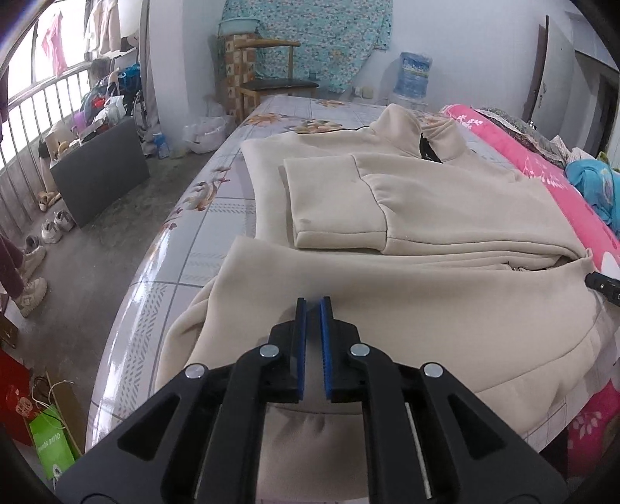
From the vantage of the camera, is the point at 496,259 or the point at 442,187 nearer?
the point at 496,259

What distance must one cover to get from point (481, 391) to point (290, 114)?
0.50 m

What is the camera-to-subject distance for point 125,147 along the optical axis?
90.8cm

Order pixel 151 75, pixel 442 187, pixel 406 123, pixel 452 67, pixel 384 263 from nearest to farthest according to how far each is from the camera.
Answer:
pixel 384 263, pixel 442 187, pixel 406 123, pixel 151 75, pixel 452 67

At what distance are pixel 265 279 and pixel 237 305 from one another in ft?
0.07

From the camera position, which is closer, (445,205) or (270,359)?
(270,359)

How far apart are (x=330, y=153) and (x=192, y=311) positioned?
0.678 ft

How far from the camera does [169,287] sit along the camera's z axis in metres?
0.14

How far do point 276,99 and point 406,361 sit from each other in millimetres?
644

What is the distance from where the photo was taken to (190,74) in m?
1.12

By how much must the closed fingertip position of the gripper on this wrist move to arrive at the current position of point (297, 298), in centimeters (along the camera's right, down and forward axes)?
(-0.8, -0.7, -0.4)

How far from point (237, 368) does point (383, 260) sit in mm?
115

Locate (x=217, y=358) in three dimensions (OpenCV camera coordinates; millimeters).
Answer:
(-47, 56, 103)

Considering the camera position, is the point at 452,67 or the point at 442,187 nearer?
the point at 442,187

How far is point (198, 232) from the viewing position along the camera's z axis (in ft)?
0.59

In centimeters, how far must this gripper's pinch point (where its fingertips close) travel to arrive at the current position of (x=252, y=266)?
4.2

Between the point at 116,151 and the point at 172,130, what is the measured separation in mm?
552

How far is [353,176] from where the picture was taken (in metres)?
0.21

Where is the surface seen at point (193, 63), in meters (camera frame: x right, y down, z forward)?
(-0.801, -1.243, 1.101)

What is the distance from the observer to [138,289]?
14.0cm

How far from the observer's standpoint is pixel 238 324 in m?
0.12

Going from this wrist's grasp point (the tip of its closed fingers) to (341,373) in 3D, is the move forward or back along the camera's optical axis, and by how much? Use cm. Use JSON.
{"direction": "back", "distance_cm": 6.2}

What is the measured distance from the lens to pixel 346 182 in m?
0.20

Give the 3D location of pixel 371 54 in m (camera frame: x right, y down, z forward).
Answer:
(0.485, -1.543, 1.411)

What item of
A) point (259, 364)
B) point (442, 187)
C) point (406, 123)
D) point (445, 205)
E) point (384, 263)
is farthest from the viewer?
point (406, 123)

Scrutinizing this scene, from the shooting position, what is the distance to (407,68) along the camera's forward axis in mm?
1325

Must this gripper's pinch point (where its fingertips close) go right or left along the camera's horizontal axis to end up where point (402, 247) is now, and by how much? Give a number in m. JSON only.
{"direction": "right", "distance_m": 0.063}
